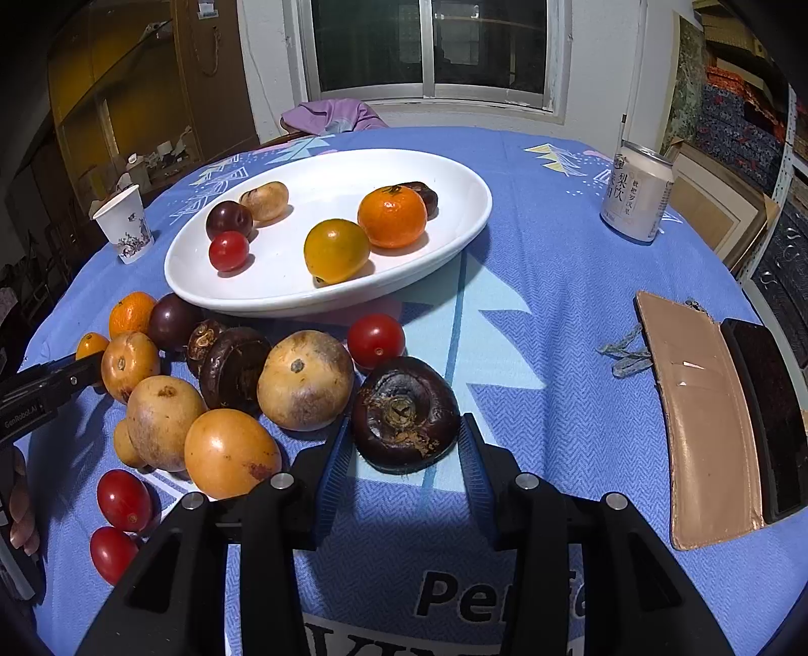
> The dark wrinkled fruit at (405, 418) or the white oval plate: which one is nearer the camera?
The dark wrinkled fruit
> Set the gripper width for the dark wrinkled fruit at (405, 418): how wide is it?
4.3 cm
